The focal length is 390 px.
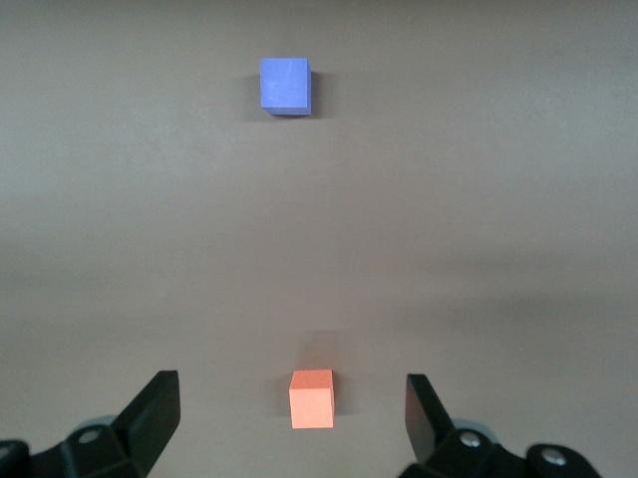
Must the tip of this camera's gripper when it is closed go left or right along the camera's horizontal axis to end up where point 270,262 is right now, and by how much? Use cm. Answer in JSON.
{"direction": "left", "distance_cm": 6.6}

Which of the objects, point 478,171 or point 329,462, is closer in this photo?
point 478,171

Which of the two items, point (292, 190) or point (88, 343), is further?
point (88, 343)

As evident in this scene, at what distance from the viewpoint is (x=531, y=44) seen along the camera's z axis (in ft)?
1.70

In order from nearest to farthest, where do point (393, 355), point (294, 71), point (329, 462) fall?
point (294, 71)
point (393, 355)
point (329, 462)

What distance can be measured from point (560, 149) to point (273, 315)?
0.48m

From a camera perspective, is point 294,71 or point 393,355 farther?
point 393,355

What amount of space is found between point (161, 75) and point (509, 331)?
0.64m

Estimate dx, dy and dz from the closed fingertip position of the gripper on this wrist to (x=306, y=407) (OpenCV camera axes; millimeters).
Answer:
(-11, 186, 401)

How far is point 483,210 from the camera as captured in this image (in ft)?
1.83

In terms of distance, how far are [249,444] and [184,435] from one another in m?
0.11

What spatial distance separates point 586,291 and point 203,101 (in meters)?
0.63

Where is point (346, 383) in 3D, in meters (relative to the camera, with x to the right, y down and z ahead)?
(0.040, 0.229, 0.614)

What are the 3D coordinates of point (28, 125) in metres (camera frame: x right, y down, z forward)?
(-0.436, -0.171, 0.568)

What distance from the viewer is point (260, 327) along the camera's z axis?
605mm

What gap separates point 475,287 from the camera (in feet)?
1.90

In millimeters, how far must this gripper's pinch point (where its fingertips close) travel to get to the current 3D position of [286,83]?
414

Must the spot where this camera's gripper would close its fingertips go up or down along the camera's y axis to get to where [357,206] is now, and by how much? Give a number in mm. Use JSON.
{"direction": "up", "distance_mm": 109}

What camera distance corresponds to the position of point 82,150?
1.872 ft

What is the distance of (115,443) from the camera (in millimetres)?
108

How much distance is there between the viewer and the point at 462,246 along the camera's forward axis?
0.57m

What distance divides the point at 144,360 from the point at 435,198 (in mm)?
525

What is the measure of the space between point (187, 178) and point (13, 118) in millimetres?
274

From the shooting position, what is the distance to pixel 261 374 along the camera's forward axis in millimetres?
619

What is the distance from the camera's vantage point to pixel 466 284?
577 mm

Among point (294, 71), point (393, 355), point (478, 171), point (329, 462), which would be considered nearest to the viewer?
point (294, 71)

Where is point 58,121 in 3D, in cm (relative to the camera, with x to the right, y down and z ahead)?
(-38.9, -17.6, 56.5)
